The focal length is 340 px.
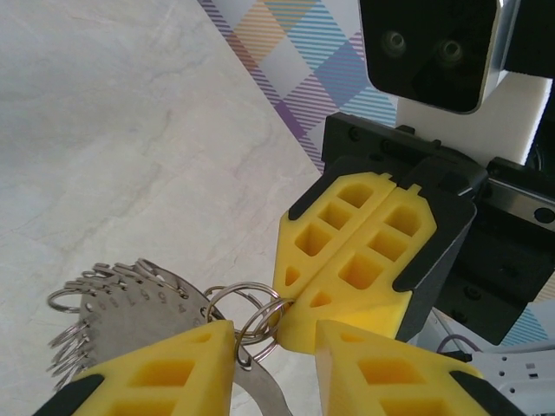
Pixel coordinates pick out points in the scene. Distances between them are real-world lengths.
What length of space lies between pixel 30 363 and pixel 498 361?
474mm

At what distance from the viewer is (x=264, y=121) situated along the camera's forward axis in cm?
61.2

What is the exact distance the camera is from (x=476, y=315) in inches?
5.42

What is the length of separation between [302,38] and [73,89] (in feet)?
1.43

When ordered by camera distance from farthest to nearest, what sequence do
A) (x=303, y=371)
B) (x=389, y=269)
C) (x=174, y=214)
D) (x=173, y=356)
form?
1. (x=303, y=371)
2. (x=174, y=214)
3. (x=389, y=269)
4. (x=173, y=356)

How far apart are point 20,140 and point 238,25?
52.1cm

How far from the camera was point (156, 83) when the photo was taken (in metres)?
0.47

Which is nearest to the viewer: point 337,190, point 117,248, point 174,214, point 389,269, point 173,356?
point 173,356

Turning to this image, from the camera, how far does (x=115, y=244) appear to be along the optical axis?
1.110 feet

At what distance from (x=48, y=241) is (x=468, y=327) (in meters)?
0.32

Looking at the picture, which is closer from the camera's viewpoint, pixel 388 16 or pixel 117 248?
pixel 388 16

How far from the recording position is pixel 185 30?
1.869ft

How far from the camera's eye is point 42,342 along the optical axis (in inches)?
10.49

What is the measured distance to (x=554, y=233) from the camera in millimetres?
118

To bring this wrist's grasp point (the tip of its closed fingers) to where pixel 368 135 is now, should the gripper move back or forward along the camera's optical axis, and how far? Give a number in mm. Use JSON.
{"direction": "forward", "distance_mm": 51}

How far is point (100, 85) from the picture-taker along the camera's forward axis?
1.336 ft

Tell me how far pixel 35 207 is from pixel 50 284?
0.07m

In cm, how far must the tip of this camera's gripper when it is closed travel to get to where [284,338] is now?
1.1

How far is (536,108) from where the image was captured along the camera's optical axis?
0.363 ft

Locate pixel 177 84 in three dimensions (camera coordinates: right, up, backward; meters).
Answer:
(-0.140, 0.184, -0.500)

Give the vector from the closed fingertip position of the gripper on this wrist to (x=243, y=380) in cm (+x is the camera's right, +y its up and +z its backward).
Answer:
(-1.0, -1.7, -0.9)

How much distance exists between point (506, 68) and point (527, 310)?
2.477ft

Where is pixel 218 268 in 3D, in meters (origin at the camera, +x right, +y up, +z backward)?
(-0.065, -0.071, -0.410)

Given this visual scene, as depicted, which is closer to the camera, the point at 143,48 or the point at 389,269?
the point at 389,269

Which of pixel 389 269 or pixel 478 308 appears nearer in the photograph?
pixel 389 269

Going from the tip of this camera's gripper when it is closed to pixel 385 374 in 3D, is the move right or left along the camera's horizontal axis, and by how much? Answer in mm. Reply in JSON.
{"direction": "right", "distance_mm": 24}

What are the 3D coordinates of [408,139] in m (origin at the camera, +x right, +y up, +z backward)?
(0.055, 0.028, -0.137)
